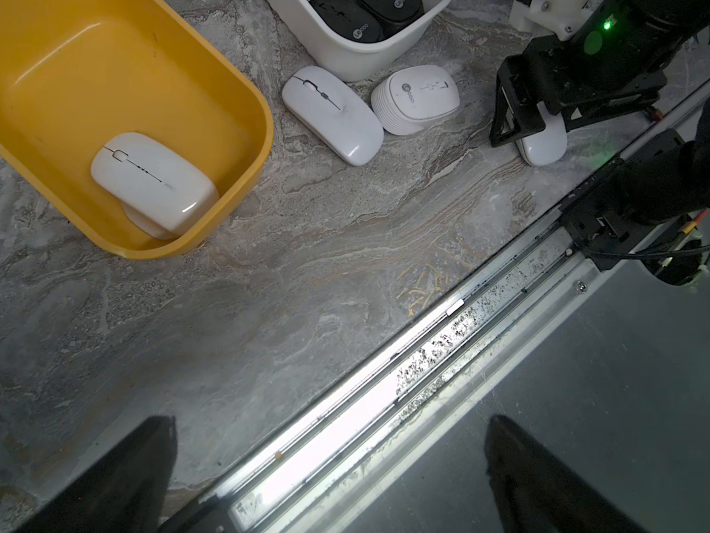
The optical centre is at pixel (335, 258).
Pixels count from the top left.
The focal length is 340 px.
### How is the white mouse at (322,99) positioned relative to the camera? Give its x, y, z in cm, where the axes are x right, y down, z forward.
-0.8, -13.6, 32.6

